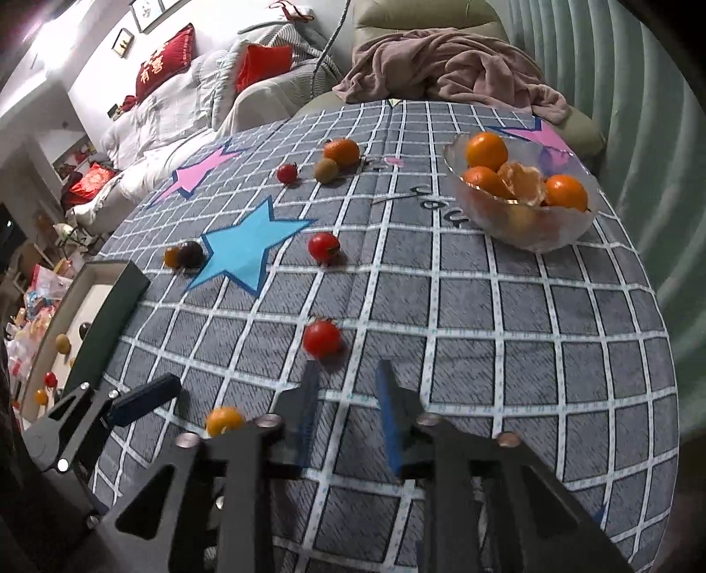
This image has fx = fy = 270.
Which would a tape measure from the camera show a bigger reading for, the red cherry tomato at (322, 338) or the brown fruit at (327, 170)?
(a) the brown fruit
(b) the red cherry tomato
=> (a)
A tray lid slides in from the camera's right side. Which is hidden first: the brown fruit at (327, 170) or the dark tomato at (191, 254)?
(a) the brown fruit
(b) the dark tomato
=> (a)
Which horizontal direction in the camera image points from the dark tomato at (191, 254) toward the brown fruit at (327, 170): left or right?
(a) left
(b) right
=> (b)
Would the red cherry tomato at (322, 338) need a longer hook than the brown fruit at (327, 170) to pull it in to the camera?
(a) yes
(b) no
=> (b)
